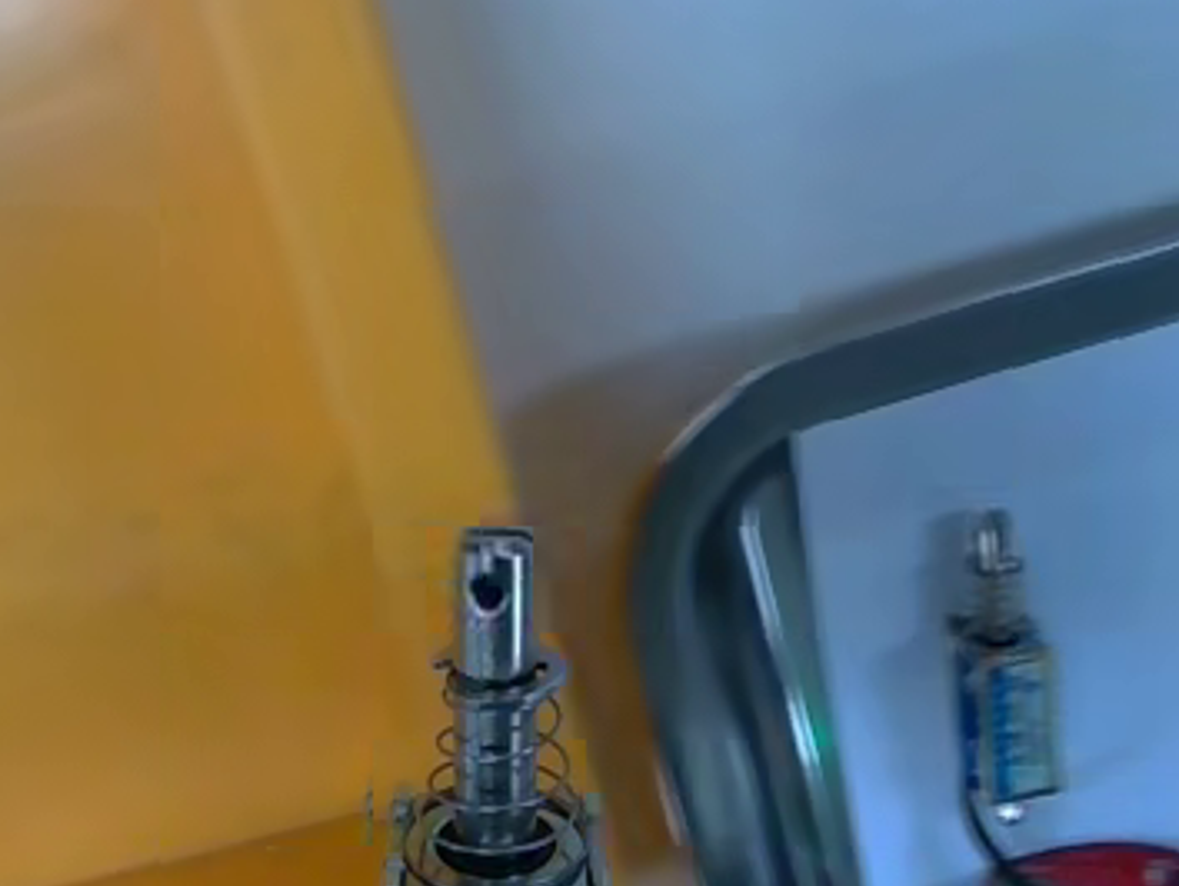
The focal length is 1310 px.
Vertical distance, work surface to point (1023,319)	3.0 cm.
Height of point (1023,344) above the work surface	3.0 cm.
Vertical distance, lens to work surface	20.6 cm.
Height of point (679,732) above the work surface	2.6 cm.
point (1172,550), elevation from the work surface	0.0 cm.
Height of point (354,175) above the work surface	6.8 cm.
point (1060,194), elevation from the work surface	0.0 cm.
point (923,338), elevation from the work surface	2.9 cm.
